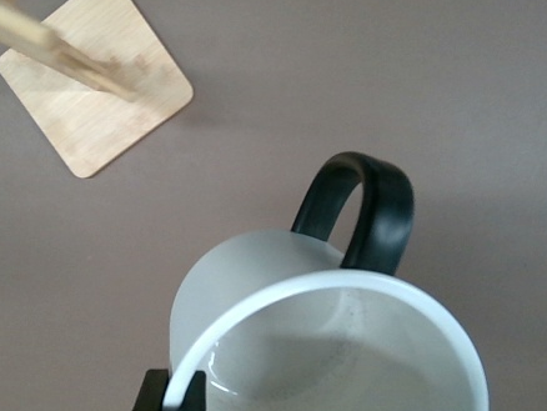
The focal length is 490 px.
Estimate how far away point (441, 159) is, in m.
0.515
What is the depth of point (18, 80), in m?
0.525
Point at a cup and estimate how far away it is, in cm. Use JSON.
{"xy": [315, 345], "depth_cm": 20.3}
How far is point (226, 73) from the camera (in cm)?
51.8
